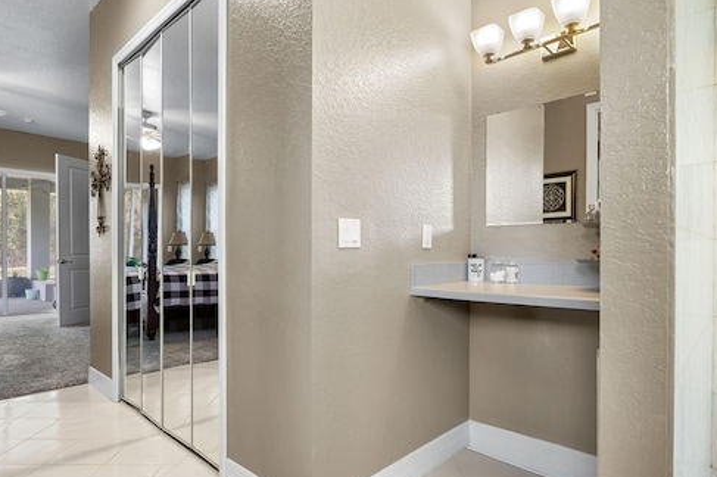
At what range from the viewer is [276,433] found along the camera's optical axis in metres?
1.60

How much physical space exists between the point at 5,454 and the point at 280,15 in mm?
2616

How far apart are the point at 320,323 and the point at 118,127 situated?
241 centimetres

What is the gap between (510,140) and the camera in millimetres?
2132

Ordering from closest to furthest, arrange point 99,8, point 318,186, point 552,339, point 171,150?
point 318,186, point 552,339, point 171,150, point 99,8

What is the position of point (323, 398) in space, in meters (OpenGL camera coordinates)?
(-0.13, -0.60, -1.50)

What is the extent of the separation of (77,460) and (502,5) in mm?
3245

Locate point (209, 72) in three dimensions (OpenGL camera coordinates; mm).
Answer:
(-738, 821, -2119)

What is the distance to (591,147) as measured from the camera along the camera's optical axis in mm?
1870

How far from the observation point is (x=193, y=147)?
7.33 feet

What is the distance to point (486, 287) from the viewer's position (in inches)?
73.5

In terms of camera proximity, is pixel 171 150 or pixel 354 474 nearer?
pixel 354 474

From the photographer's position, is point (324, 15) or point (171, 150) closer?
point (324, 15)

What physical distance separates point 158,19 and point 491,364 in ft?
8.96

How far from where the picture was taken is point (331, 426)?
1.53 m

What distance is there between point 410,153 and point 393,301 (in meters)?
0.68

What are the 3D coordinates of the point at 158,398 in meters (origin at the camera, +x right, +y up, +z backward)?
(-1.24, -1.00, -2.55)

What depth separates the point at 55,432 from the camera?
2.46 metres

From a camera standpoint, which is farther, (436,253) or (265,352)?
(436,253)

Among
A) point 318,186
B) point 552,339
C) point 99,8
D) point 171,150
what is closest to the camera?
point 318,186

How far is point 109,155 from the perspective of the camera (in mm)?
3057

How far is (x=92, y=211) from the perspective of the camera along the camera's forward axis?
10.8 feet

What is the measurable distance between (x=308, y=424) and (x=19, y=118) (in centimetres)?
707
